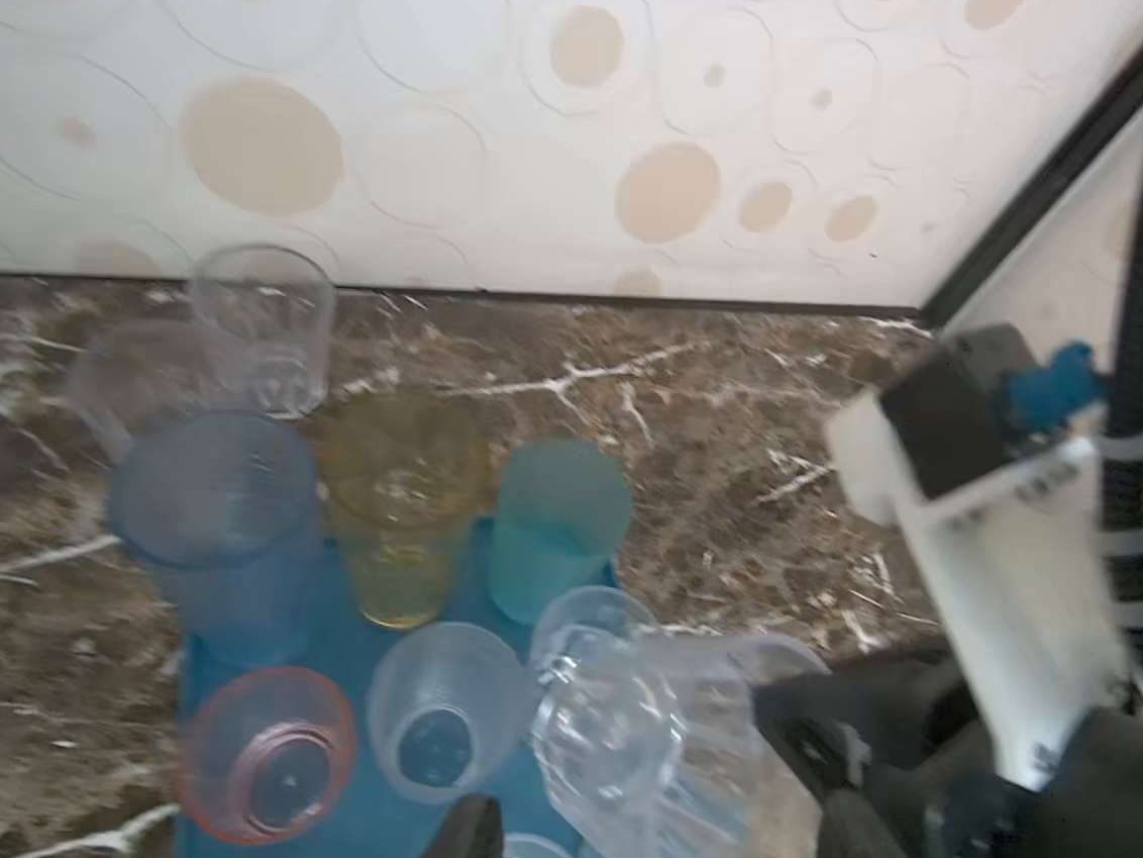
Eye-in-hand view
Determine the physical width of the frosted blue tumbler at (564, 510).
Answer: around 7.6 centimetres
